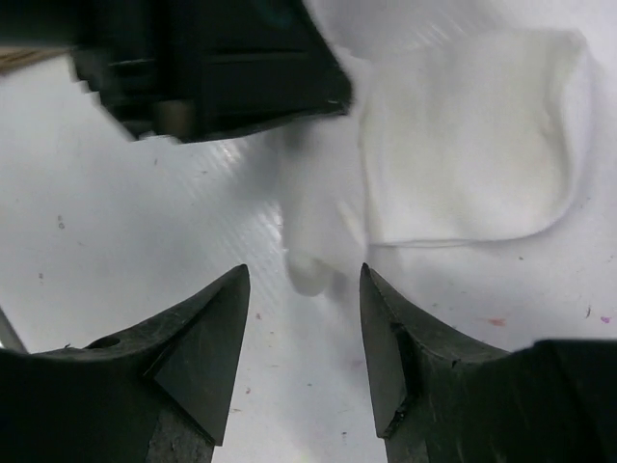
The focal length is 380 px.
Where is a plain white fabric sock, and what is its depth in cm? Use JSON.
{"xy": [476, 130], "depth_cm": 16.8}
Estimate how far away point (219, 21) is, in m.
0.111
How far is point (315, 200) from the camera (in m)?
0.179
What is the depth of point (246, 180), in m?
0.205
